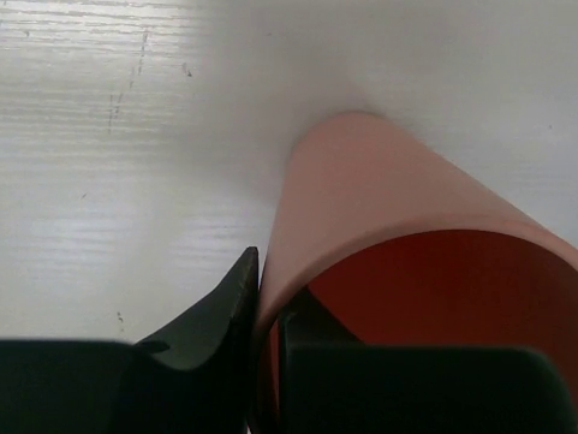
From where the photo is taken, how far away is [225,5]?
0.191 meters

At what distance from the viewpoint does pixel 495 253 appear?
156 millimetres

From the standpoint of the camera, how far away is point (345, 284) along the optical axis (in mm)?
180

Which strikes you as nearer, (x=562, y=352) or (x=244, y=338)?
(x=244, y=338)

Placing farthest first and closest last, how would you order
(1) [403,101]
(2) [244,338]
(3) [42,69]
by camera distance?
1. (1) [403,101]
2. (3) [42,69]
3. (2) [244,338]

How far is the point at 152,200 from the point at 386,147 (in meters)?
0.113

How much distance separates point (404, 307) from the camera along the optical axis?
0.170 m

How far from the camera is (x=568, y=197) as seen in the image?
246 millimetres

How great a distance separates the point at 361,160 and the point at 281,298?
0.065 meters

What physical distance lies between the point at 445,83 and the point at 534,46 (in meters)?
0.045

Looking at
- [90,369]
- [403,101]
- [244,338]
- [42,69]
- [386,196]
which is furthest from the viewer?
[403,101]

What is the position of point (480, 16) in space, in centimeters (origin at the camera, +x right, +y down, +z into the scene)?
(8.5, -8.9, 20.6)

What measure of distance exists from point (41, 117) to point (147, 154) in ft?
0.150

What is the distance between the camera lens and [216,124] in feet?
0.684

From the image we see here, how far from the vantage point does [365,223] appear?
99 mm

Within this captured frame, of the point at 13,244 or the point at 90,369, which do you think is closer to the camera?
the point at 90,369

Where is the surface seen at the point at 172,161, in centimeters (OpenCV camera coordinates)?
(-5.2, -2.5, 21.2)

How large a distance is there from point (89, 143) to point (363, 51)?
12.6 cm

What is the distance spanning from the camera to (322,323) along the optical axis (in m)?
0.088

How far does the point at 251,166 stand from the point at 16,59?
0.106 meters

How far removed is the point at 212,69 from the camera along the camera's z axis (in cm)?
19.9

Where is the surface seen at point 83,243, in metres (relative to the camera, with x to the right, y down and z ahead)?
(-0.096, 0.012, 0.221)

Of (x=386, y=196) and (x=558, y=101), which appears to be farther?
(x=558, y=101)
